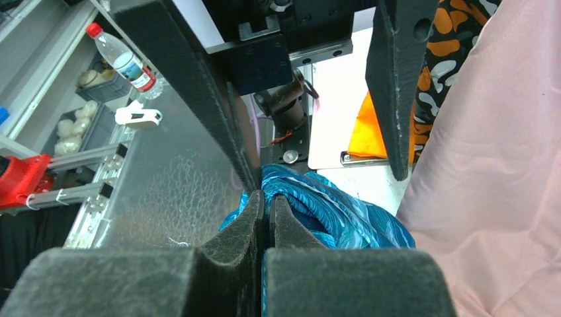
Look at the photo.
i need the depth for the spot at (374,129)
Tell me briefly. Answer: It's about 0.492 metres away.
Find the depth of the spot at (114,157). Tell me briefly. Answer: That's 0.738 metres.
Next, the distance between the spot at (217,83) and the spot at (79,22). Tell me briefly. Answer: About 2.633 metres apart.
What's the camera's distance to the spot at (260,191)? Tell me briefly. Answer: Estimated at 0.145 metres.
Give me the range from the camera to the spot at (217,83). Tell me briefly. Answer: Roughly 0.133 metres from the viewpoint.
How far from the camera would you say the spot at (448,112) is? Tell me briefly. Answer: Approximately 0.215 metres.
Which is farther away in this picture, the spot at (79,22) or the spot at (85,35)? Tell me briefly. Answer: The spot at (85,35) sits farther back.
